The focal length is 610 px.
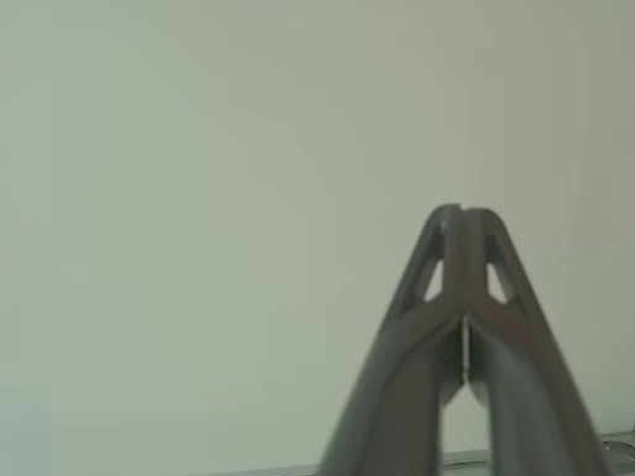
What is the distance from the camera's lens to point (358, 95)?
26.29 inches

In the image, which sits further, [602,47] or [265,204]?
[265,204]

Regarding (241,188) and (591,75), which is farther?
(241,188)

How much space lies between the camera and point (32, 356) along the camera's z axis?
90.5cm

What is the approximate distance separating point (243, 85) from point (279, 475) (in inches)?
25.42

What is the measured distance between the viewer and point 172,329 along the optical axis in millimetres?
867

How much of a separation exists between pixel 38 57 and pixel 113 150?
121mm

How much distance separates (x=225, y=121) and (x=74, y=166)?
0.591 feet

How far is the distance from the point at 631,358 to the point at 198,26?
753mm

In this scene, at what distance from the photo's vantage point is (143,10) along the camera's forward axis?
2.090ft

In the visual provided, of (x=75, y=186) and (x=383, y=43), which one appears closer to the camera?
(x=383, y=43)

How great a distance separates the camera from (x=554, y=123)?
665 mm

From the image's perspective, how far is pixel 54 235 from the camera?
2.597 ft

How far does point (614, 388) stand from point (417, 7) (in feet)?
2.18

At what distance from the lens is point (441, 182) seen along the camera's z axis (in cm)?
72.0

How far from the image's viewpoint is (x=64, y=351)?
2.945 feet

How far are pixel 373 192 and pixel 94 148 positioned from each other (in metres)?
0.32

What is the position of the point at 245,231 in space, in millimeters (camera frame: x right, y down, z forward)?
(-85, -8, 775)

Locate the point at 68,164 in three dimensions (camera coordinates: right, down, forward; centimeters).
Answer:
(-27.4, -8.5, 73.6)

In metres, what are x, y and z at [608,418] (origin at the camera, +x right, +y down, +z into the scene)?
(0.464, 0.296, 0.932)

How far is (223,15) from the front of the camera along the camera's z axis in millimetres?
633
